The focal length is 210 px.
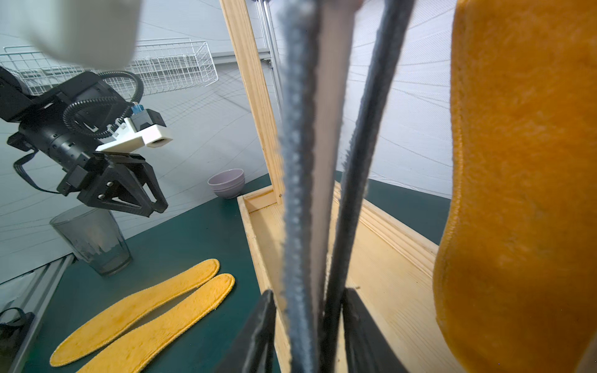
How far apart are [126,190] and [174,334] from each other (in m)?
0.209

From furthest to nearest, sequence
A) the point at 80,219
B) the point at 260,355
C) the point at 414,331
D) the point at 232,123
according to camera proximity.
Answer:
the point at 232,123
the point at 80,219
the point at 414,331
the point at 260,355

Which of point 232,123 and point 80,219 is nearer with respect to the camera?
point 80,219

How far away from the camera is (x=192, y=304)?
0.334 meters

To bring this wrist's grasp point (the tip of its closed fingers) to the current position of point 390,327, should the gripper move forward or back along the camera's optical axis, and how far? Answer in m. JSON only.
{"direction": "forward", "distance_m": 0.165}

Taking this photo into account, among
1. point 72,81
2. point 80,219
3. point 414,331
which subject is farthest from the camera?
point 80,219

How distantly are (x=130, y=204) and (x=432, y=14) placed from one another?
0.597 metres

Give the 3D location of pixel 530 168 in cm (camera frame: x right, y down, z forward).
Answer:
(9.6, -0.5, 8.9)

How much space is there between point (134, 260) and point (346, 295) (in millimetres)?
565

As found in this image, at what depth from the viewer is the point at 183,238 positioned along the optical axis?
20.36 inches

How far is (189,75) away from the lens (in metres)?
0.618

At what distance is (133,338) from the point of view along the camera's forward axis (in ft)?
0.984

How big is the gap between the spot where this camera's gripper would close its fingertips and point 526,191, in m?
0.107

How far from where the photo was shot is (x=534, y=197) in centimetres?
9.1

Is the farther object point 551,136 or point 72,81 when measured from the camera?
point 72,81

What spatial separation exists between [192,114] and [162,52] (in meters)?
0.162

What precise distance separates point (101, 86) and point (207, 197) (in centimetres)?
46.5

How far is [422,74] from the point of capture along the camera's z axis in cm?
43.3

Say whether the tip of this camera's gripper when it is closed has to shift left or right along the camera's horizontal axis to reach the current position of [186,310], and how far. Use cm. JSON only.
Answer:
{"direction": "left", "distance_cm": 18.5}

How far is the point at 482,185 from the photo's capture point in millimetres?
103

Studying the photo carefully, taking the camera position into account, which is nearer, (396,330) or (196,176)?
(396,330)

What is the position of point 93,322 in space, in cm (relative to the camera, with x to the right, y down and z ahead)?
(-34.2, 21.1, 33.8)

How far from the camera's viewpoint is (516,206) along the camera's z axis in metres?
0.096

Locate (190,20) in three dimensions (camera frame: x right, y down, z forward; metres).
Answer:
(-0.333, -0.439, 0.608)

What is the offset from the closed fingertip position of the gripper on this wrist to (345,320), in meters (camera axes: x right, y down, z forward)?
(0.016, 0.003, -0.007)

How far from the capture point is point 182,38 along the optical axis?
60.5cm

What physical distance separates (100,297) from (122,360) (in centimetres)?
17.9
